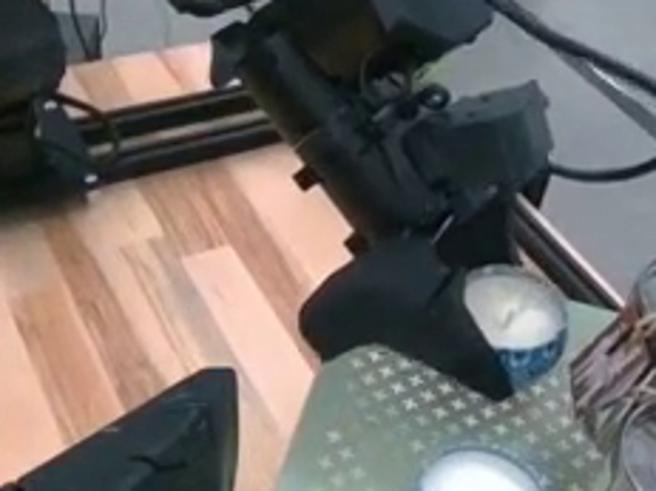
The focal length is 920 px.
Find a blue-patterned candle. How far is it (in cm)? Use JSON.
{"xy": [512, 302], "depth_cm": 45.4}
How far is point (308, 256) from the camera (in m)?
0.751
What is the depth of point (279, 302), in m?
0.710
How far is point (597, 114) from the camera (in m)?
2.606
